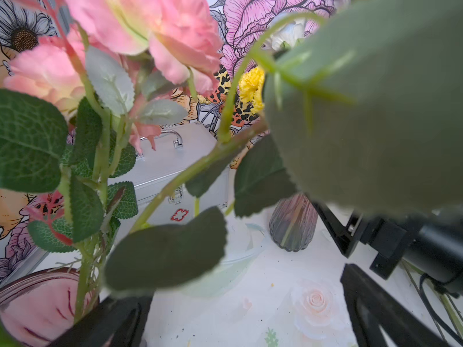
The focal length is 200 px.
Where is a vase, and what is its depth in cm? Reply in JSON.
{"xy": [293, 219], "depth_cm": 39.1}
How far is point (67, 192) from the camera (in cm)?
9.3
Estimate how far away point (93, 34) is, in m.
0.080
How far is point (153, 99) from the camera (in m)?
0.114
